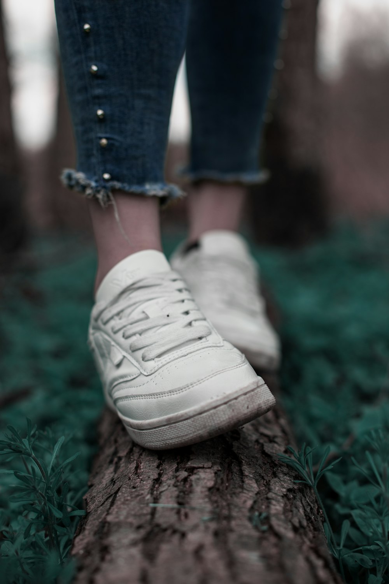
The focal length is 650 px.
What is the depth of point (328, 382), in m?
0.79
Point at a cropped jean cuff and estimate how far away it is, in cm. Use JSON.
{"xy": [109, 185], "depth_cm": 56.0}
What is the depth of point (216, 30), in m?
0.72
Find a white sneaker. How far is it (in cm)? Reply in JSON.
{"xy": [167, 358], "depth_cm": 51.4}
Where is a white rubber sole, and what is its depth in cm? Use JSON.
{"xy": [203, 419], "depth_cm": 47.3}
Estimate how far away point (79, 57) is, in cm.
54.4
